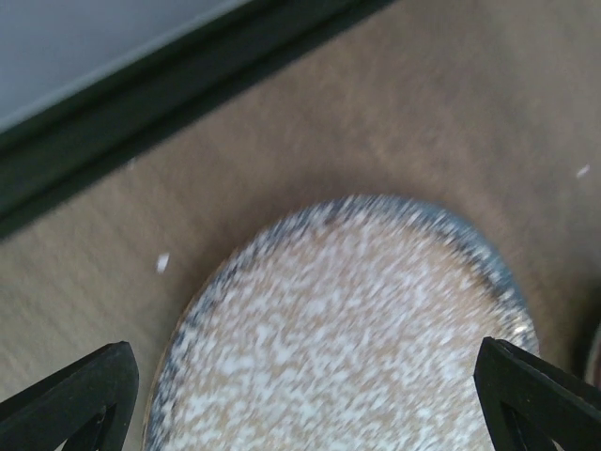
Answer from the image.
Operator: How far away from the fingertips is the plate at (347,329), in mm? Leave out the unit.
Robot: 136
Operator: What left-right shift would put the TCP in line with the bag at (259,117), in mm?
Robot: can't see any bag
